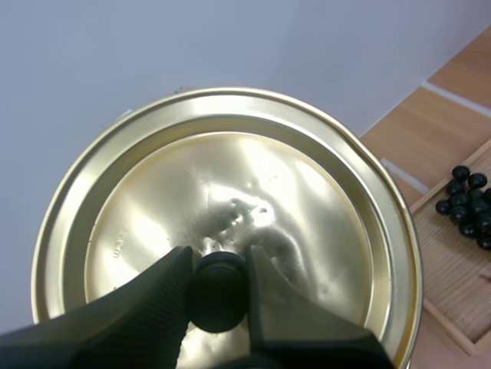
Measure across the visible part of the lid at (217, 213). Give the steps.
True size: about 16.8 cm
Opposite edges: (56, 193), (416, 239)
Size in the image = sqrt((416 - 56)^2 + (239 - 193)^2) = 363 px
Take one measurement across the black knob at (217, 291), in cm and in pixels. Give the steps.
True size: about 3.0 cm
Opposite edges: (217, 252), (217, 332)
Size in the image = 332 - 252 = 80 px
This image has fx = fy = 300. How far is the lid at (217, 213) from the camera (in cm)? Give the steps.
Distance = focal length * true size / size in the image = 300 * 16.8 / 363 = 13.9 cm
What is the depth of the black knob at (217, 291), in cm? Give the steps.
Distance = focal length * true size / size in the image = 300 * 3.0 / 80 = 11.2 cm
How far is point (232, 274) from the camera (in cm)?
11.3
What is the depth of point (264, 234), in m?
0.14
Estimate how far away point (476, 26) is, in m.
0.52
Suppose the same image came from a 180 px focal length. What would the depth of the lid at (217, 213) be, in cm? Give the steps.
Distance = focal length * true size / size in the image = 180 * 16.8 / 363 = 8.3 cm
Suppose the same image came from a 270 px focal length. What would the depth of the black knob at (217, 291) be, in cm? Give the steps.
Distance = focal length * true size / size in the image = 270 * 3.0 / 80 = 10.1 cm
